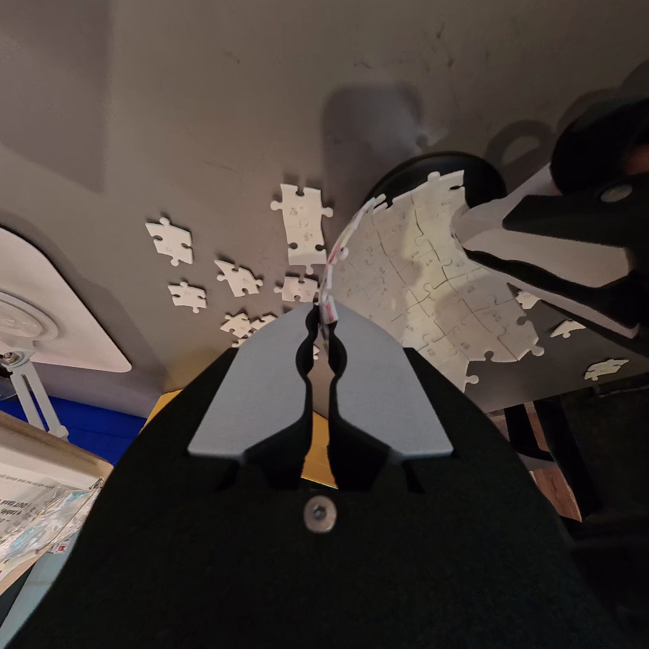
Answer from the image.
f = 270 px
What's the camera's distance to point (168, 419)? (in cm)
7
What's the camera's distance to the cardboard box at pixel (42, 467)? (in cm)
21
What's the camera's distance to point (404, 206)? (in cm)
15
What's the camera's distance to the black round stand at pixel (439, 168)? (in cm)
14
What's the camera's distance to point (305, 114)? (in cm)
13
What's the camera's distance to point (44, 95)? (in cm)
13
